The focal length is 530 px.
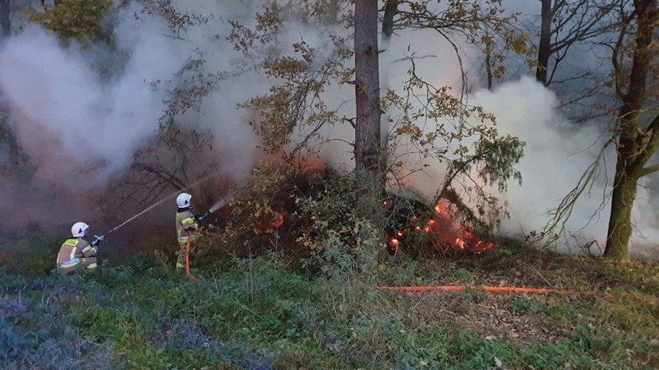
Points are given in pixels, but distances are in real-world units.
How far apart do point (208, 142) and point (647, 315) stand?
10.0 m

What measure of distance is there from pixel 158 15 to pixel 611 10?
1044 centimetres

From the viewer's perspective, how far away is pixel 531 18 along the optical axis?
13305 millimetres

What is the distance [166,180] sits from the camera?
44.4 ft

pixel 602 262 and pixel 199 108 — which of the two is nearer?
pixel 602 262

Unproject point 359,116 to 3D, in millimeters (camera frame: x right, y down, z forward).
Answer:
(538, -1244, 9547)

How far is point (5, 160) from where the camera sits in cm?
1320

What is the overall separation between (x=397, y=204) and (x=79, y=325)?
5.32 m

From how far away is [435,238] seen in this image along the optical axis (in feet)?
33.4

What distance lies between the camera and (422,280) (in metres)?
8.12

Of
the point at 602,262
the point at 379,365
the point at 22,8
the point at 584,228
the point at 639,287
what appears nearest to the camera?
the point at 379,365

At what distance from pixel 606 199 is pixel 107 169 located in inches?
469

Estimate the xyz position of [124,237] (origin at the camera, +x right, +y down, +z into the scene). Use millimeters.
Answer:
(-5003, 1286, 12914)

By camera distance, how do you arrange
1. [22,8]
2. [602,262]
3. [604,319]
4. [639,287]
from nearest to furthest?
[604,319] → [639,287] → [602,262] → [22,8]

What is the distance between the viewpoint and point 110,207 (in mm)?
13211

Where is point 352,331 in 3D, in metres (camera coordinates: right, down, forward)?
(0.24, 1.58, 5.66)

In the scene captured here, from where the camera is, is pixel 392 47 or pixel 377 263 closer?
pixel 377 263

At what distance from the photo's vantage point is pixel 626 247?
32.7 ft

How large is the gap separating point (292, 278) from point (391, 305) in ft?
5.71

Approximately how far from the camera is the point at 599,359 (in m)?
5.37

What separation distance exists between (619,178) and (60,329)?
9.38 m

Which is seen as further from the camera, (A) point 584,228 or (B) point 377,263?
(A) point 584,228

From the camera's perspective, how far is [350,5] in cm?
1244
